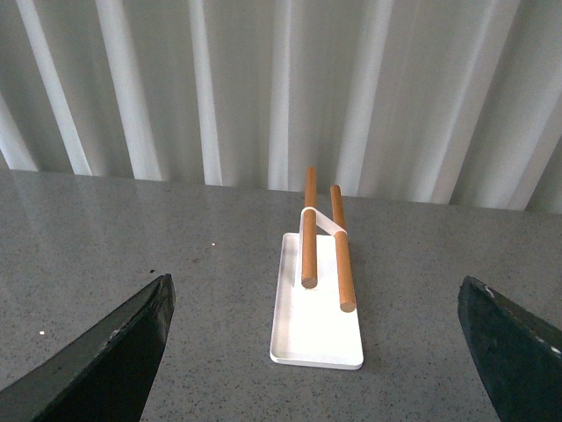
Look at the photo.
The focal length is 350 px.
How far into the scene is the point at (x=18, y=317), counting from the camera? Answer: 43.7 cm
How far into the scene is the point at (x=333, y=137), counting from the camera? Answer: 69.9 cm
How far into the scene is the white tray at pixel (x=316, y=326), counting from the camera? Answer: 44.1 cm
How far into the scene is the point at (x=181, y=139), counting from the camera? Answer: 75.1 cm
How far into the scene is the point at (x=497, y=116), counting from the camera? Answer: 65.5 cm
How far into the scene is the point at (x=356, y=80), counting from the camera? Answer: 62.0 cm
